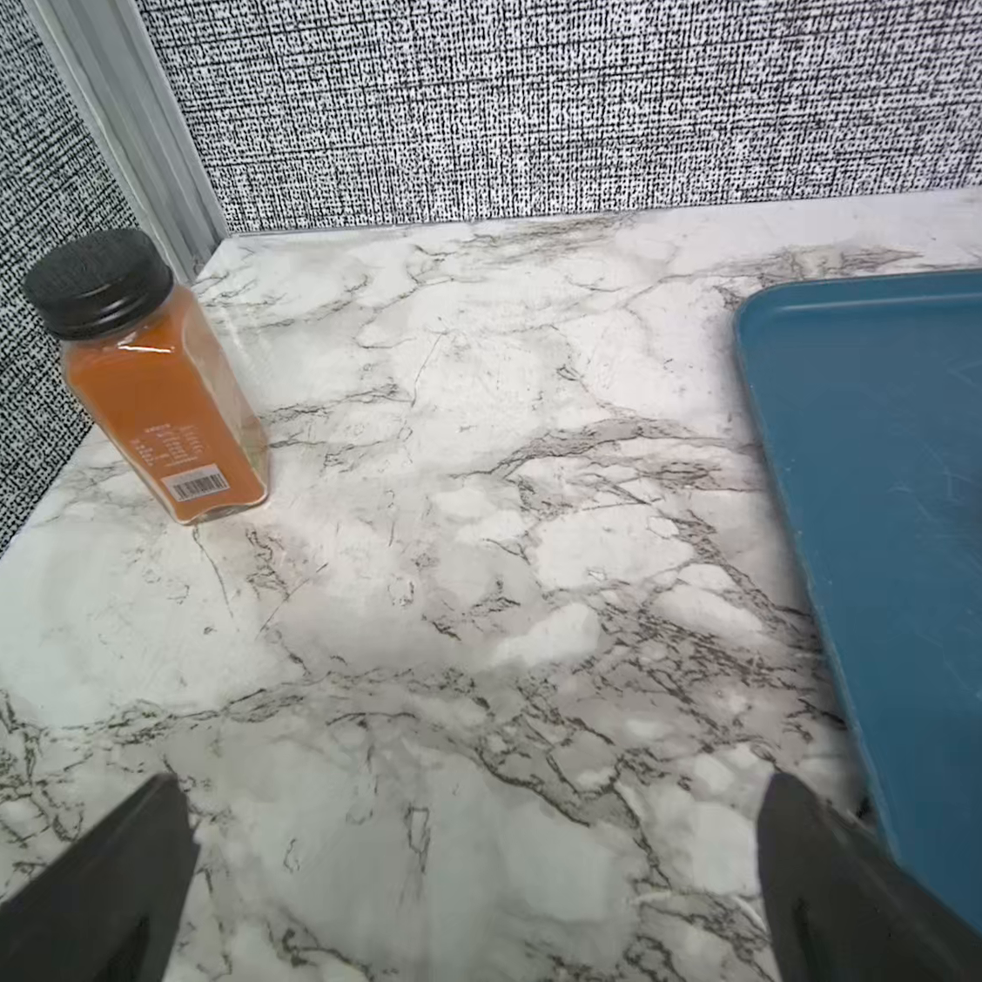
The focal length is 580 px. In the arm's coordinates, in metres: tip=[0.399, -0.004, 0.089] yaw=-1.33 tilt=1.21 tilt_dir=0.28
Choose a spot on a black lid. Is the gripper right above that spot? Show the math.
Black lid: pixel (102, 279)
Going straight down, the gripper lands at: (493, 896)
Error right in the picture ≈ -0.113 m
Error up in the picture ≈ 0.142 m
Picture right, in the arm's axes = (cos(yaw), sin(yaw)) = (cos(-1.33), sin(-1.33)) = (0.238, -0.971)
Picture up, in the arm's axes = (-sin(yaw), cos(yaw)) = (0.971, 0.238)
Move = error right × picture right + error up × picture up = -0.113 × (0.238, -0.971) + 0.142 × (0.971, 0.238) = (0.111, 0.144) m
New position = tip + move = (0.399, -0.004) + (0.111, 0.144) = (0.510, 0.140) m
Distance to move = √(0.111² + 0.144²) = 0.182 m
Lined up (within 0.02 m)? 0.182 ≥ 0.02, so no
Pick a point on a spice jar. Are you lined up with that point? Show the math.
Spice jar: pixel (148, 374)
Going straight down, the gripper lands at: (493, 896)
Error right in the picture ≈ -0.109 m
Error up in the picture ≈ 0.132 m
Picture right, in the arm's axes = (cos(yaw), sin(yaw)) = (cos(-1.33), sin(-1.33)) = (0.238, -0.971)
Picture up, in the arm's axes = (-sin(yaw), cos(yaw)) = (0.971, 0.238)
Move = error right × picture right + error up × picture up = -0.109 × (0.238, -0.971) + 0.132 × (0.971, 0.238) = (0.102, 0.137) m
New position = tip + move = (0.399, -0.004) + (0.102, 0.137) = (0.501, 0.133) m
Distance to move = √(0.102² + 0.137²) = 0.171 m
Lined up (within 0.02 m)? 0.171 ≥ 0.02, so no
